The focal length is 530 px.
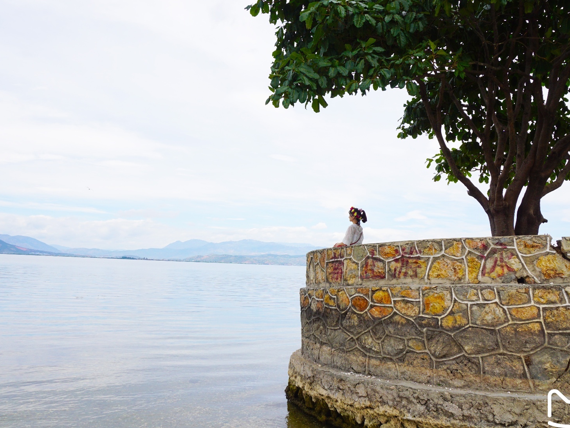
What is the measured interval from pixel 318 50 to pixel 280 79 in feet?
3.03

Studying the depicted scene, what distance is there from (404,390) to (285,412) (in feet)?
6.70

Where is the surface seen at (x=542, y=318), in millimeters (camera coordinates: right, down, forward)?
(2232, 904, 4536)

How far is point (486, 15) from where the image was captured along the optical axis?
697 cm

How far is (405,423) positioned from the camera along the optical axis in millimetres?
4866

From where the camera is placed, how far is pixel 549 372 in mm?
4507

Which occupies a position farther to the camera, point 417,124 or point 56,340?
point 56,340

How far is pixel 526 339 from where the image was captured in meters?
4.56

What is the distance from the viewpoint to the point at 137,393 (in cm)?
745

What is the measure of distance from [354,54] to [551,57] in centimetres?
303

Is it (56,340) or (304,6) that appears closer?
(304,6)

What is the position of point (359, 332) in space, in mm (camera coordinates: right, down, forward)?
(772, 1225, 5444)

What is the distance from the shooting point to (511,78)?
8.24 m

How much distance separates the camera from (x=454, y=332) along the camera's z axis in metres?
4.81

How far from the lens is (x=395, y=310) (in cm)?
515

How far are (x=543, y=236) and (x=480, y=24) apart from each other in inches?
145

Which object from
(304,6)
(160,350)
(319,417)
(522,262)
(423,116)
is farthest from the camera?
(160,350)

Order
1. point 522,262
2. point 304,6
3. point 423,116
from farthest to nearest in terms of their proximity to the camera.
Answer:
point 423,116, point 304,6, point 522,262

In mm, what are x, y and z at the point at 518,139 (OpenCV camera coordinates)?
(3445, -1092, 7696)

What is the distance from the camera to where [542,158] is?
7489mm

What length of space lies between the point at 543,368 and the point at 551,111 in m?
4.11

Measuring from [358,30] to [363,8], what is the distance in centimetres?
49

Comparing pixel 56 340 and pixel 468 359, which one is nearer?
pixel 468 359
